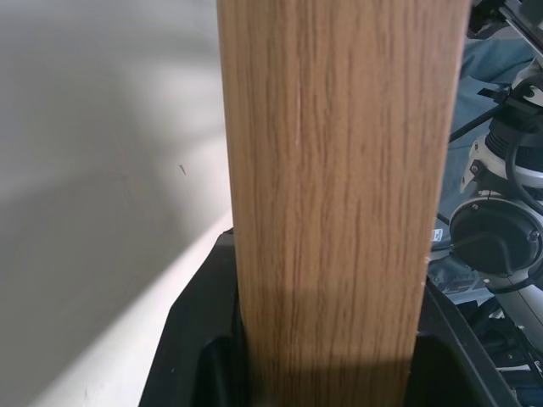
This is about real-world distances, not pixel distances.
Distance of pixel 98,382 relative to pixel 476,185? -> 29.4 cm.
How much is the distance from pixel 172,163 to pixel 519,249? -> 26.6 cm.
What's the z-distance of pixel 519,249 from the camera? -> 25.7 cm.
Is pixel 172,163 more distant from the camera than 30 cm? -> No.
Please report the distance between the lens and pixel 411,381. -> 6.2 cm.
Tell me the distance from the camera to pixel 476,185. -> 27.7 cm.
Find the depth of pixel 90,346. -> 14.6 cm.
